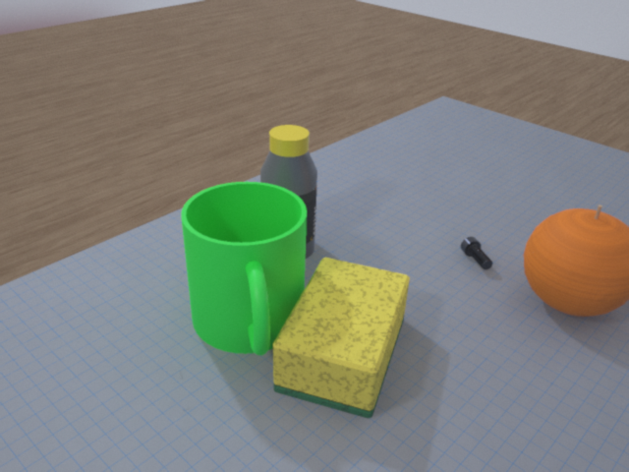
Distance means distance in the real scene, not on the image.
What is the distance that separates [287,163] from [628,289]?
0.26 metres

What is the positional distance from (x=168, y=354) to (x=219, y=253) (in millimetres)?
89

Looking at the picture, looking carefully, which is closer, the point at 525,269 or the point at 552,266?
the point at 552,266

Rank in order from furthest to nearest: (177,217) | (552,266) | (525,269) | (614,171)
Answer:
(614,171), (177,217), (525,269), (552,266)

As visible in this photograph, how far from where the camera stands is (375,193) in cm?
59.6

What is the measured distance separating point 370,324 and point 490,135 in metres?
0.44

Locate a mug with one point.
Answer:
[239, 262]

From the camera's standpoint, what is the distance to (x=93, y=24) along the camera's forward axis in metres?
4.70

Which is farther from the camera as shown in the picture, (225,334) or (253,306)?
(225,334)

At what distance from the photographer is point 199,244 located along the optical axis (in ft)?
1.20

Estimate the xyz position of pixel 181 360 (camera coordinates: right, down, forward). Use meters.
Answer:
(-0.088, 0.082, 0.396)

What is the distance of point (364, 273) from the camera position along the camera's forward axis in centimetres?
41.4

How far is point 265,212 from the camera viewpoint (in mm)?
431

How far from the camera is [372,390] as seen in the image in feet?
1.14

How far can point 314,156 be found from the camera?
662mm

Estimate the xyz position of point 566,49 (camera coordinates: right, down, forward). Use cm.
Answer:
(189.0, -139.7, 449.4)

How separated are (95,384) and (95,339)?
4.3cm

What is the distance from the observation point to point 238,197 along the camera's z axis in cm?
42.5
